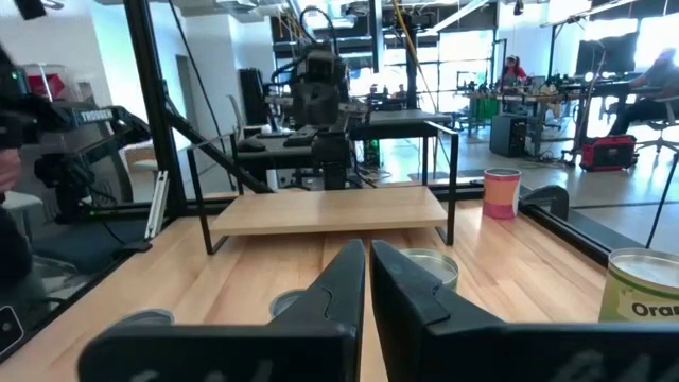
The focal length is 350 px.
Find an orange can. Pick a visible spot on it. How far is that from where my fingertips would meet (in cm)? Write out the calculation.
Where the fingertips would meet: at (369, 252), depth ~ 10.9 cm
Orange can: at (501, 178), depth ~ 65.2 cm
Ahead = object depth - fingertip depth = 65.2 - 10.9 = 54.3 cm
Right of the fingertips ~ 30.3 cm
Down from the fingertips ~ -4.7 cm
Distance = sqrt(ahead**2 + right**2 + down**2) = sqrt(54.3**2 + 30.3**2 + (-4.7)**2) = 62.4 cm
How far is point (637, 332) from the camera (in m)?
0.035
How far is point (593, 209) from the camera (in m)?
2.872
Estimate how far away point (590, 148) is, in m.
3.905
